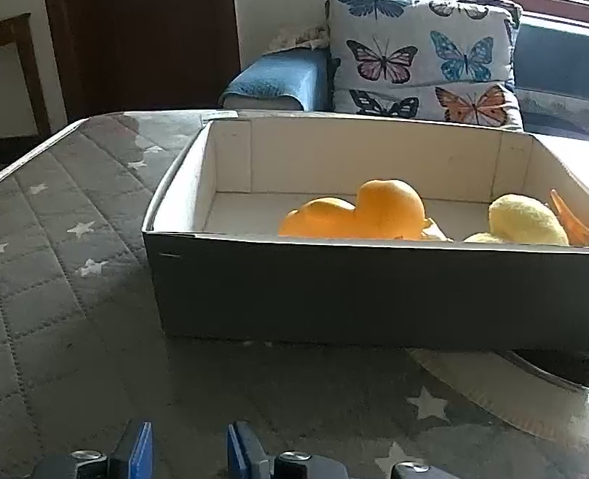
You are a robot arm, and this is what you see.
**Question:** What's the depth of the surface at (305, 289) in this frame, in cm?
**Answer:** 27.9

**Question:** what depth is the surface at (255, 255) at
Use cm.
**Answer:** 26.9

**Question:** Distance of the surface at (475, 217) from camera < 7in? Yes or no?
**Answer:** No.

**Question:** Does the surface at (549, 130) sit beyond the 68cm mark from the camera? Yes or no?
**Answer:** Yes.

